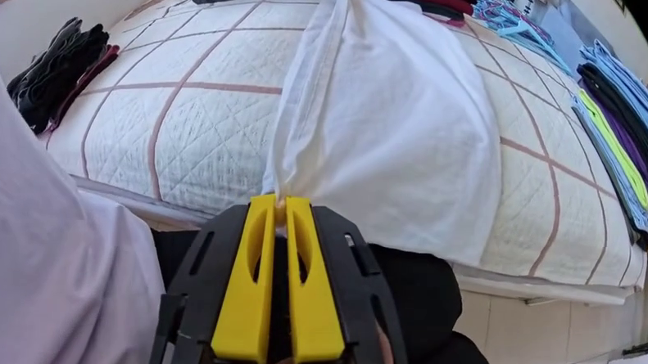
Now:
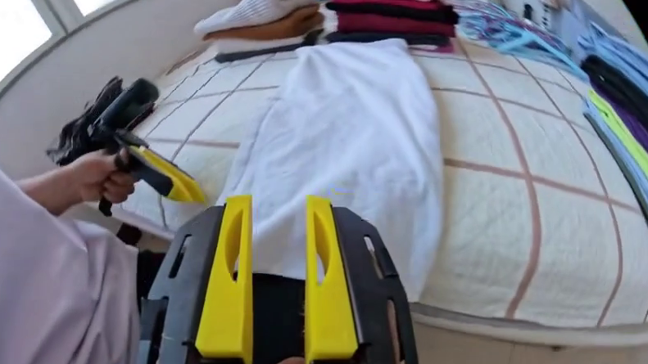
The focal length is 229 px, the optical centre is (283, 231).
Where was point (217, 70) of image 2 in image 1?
[197, 11]
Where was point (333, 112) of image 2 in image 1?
[387, 67]
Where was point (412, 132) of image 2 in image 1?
[471, 104]
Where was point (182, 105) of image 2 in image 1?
[159, 46]
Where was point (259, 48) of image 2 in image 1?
out of view
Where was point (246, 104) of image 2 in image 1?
[259, 44]
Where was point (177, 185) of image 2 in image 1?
moved
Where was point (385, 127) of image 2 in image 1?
[443, 93]
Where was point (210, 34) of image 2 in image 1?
out of view
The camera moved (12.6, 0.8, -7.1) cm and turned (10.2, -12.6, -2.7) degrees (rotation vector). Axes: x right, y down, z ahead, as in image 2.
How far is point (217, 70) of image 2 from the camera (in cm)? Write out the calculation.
Same point in image 1: (197, 11)
Lens distortion: too large to triangulate
Estimated depth ≈ 67.7 cm
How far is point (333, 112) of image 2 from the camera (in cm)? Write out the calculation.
Same point in image 1: (387, 67)
Lens distortion: too large to triangulate
Estimated depth ≈ 31.1 cm
